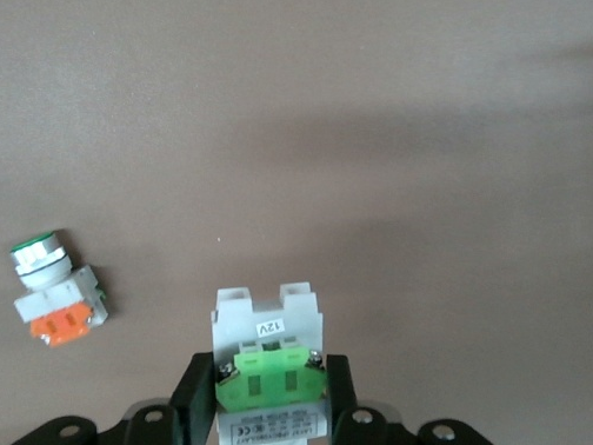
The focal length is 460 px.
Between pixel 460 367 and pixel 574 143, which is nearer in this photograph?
pixel 574 143

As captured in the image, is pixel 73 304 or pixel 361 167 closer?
pixel 73 304

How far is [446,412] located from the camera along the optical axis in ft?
1.122

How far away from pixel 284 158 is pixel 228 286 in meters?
0.090

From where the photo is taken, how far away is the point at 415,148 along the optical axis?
0.966ft

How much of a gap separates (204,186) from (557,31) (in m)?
0.245

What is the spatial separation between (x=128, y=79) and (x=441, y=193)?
0.208 metres

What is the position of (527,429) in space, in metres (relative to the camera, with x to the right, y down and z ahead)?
(0.182, 0.163, 0.355)

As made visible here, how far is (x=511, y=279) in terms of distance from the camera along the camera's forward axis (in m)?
0.324

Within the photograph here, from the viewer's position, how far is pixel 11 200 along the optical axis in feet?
0.887

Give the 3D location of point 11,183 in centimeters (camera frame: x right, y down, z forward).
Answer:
(-16.9, -2.3, 26.8)

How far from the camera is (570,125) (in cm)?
30.4

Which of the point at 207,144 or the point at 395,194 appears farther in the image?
the point at 395,194

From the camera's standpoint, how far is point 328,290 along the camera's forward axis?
30.8 centimetres

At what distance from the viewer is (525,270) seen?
0.324 metres

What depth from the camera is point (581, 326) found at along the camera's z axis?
34.0 centimetres

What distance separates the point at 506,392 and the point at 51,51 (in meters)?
0.385

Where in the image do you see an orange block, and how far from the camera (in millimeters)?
(57, 293), 258 millimeters
